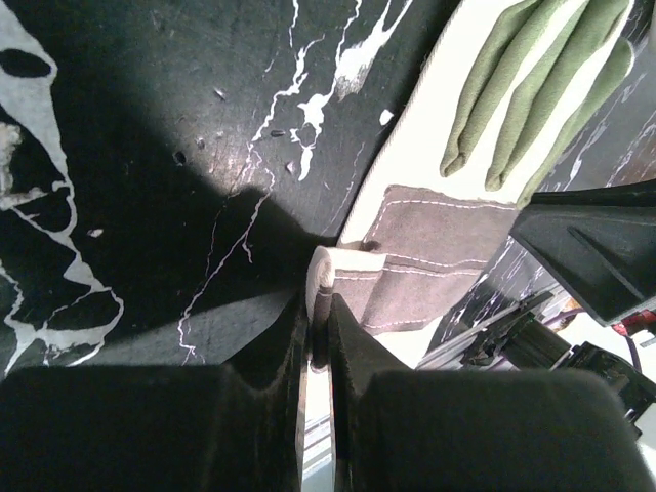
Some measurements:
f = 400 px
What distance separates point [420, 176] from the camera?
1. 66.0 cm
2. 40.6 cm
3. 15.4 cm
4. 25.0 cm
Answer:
3.
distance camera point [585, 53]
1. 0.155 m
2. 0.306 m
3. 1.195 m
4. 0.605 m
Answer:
1.
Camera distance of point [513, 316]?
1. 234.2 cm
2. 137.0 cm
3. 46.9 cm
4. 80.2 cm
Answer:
3.
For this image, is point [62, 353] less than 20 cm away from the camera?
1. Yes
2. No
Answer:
1.
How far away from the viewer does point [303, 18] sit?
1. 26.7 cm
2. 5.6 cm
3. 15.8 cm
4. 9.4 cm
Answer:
4.
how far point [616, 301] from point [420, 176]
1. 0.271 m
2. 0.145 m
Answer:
2.
